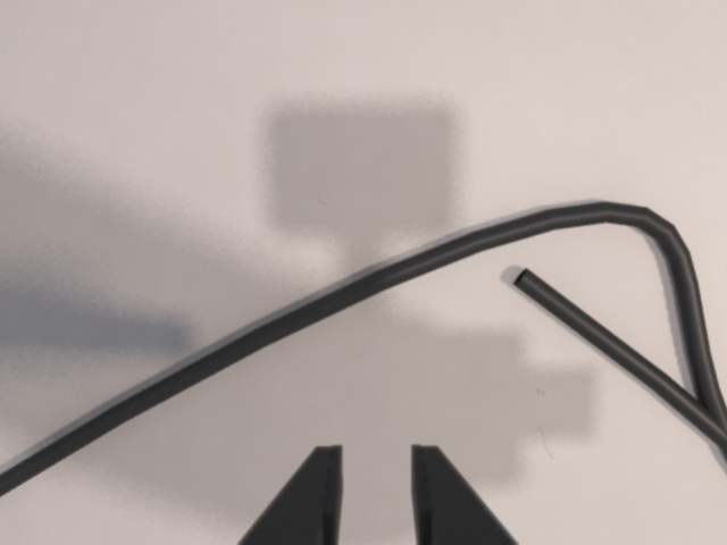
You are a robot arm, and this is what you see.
Question: How far apart, point to point, are the point at (236, 330) and the point at (381, 510)? Give it in centimetres.
Answer: around 7.5cm

Question: How far apart, point to point, are the point at (74, 60) and the point at (259, 271)? Give it in centimetres.
Answer: around 8.4cm

Question: How far apart, point to point, are the point at (682, 25) and the point at (450, 7)? Give it in centimetres.
Answer: around 6.6cm

Question: The point at (682, 25) is how far from the camera? Give it in centimetres.
Answer: around 20.0cm

